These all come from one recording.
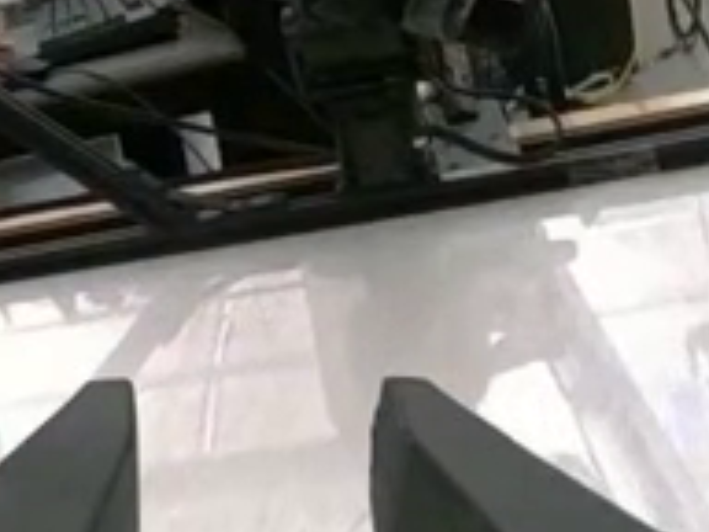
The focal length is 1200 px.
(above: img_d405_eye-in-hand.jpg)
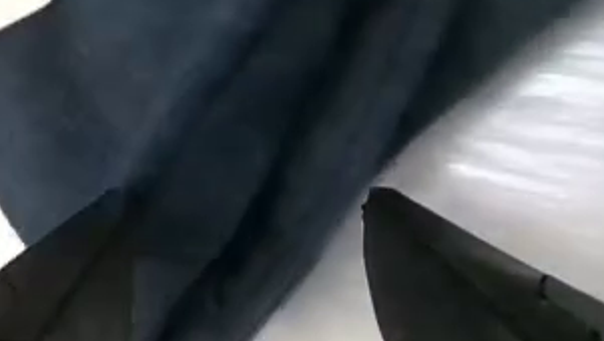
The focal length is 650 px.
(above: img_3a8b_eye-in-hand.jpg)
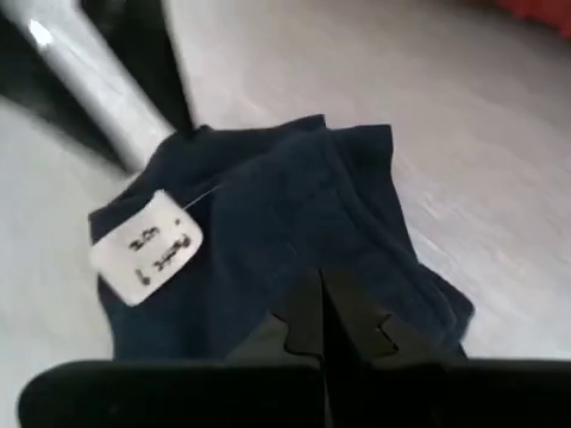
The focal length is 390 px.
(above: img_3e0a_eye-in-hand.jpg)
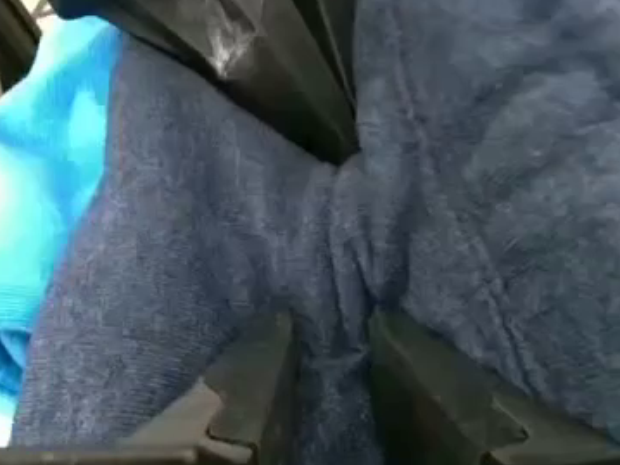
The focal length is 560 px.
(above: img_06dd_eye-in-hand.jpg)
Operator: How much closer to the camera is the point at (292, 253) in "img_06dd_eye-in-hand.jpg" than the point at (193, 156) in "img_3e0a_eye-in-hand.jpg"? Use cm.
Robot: 11
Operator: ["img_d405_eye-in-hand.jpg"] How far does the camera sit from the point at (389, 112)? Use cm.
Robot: 76
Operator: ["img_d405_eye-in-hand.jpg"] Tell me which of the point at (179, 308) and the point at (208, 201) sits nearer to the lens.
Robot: point at (179, 308)
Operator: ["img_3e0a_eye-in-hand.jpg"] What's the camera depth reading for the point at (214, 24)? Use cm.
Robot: 32
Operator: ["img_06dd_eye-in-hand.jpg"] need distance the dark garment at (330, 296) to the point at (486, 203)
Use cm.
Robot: 3
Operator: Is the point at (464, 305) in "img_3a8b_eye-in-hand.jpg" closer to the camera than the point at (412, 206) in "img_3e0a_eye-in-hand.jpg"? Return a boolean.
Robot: true
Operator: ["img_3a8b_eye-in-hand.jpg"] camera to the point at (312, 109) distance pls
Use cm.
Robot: 13
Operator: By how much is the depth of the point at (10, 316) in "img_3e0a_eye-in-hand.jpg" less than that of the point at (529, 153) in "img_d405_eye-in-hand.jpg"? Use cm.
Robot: 60
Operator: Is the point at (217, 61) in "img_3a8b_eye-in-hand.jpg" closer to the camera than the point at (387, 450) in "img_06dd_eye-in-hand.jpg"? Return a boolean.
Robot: false
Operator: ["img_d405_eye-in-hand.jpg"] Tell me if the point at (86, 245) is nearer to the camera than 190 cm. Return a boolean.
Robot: true
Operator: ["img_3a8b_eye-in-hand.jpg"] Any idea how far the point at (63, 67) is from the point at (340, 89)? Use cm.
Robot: 6
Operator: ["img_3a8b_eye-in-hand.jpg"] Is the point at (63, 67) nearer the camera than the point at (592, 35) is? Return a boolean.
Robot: false
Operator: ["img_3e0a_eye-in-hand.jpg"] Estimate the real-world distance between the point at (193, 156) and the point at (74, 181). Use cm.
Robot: 10
